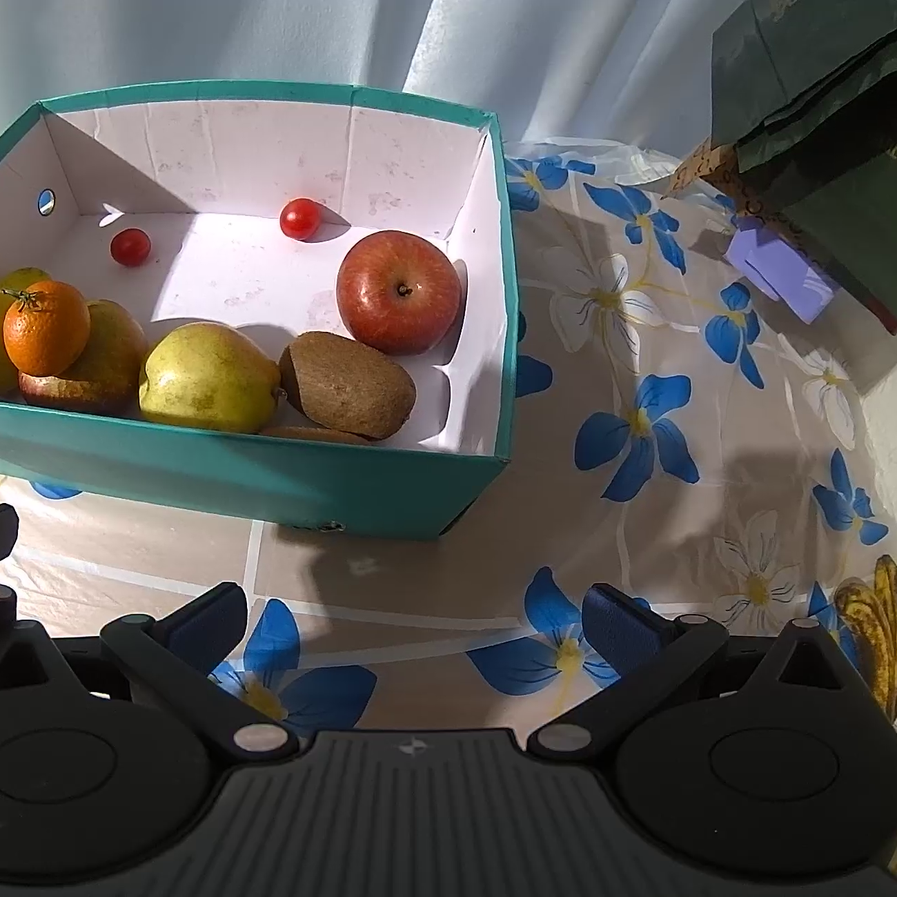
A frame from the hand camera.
To tow the kiwi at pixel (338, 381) farther from the orange at pixel (47, 325), which way should the robot drag it, right or left?
=> right
If the arm slides the kiwi to the right in the image, does that move it toward or away from the orange at pixel (47, 325)?
=> away from
Is the claim 'the orange at pixel (47, 325) is nearer the camera than the red apple at pixel (396, 285)' true?
=> yes
Were both items moved onto the same ray from the camera without changing their distances, which would be the occluder, the red apple at pixel (396, 285) or the orange at pixel (47, 325)?
=> the orange
